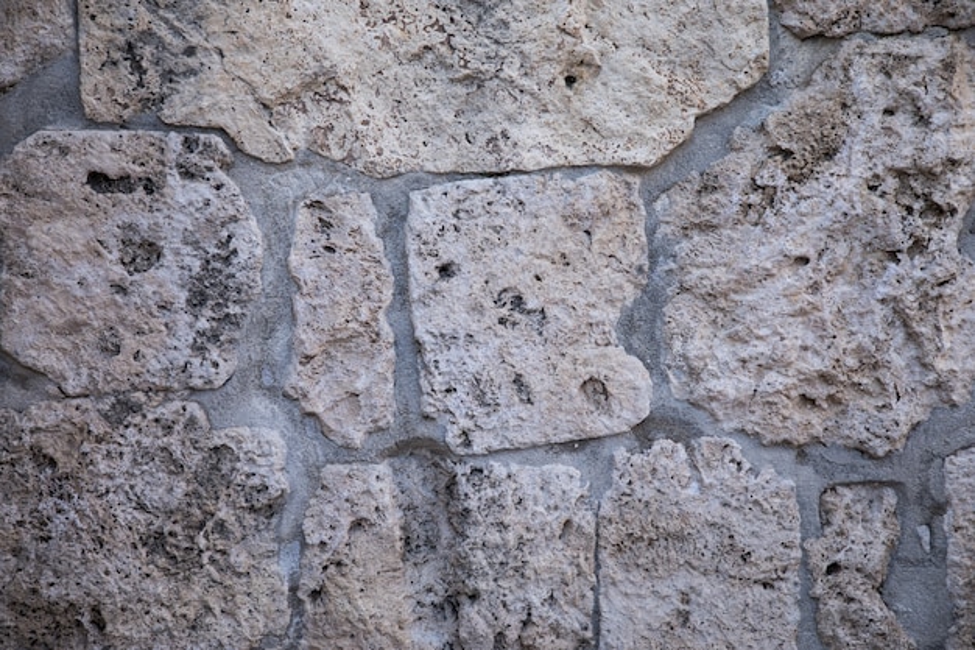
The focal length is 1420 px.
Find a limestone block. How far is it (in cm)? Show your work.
Pixel: (528, 307)
Opposite edges: (522, 176), (531, 445)
Size in pixels = sqrt((531 - 522)^2 + (445 - 176)^2) = 269 px
Physical size ≈ 23.6 cm
Depth = focal length * physical size / size in pixels = 1420 * 23.6 / 269 = 124.6 cm
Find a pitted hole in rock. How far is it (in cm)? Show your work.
Pixel: (119, 184)
Opposite edges: (86, 181), (154, 187)
Size in pixels = sqrt((154 - 86)^2 + (187 - 181)^2) = 68 px
Physical size ≈ 5.8 cm
Depth = focal length * physical size / size in pixels = 1420 * 5.8 / 68 = 121.1 cm
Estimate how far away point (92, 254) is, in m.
1.198
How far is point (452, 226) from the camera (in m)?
1.243
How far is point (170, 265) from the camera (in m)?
1.211
